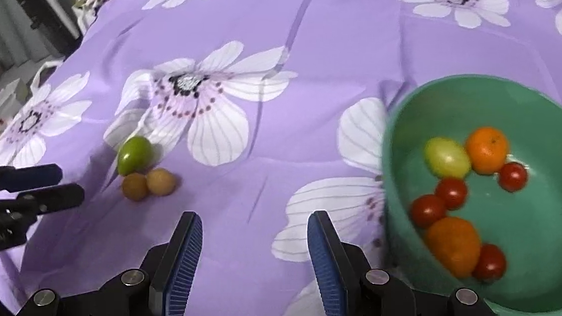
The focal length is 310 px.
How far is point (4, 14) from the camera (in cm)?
129.7
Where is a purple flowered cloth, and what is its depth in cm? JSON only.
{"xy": [259, 38], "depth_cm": 42.1}
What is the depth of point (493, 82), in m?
0.195
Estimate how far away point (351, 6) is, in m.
0.445
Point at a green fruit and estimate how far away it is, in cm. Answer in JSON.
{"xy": [447, 158], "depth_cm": 20.6}
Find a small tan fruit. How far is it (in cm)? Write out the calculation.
Location: (162, 183)
Endpoints: (146, 182), (177, 182)
Size in pixels = 177 − 146 = 31 px
Physical size ≈ 2.7 cm
Distance = focal length × physical size / size in pixels = 310 × 2.7 / 31 = 27.0 cm
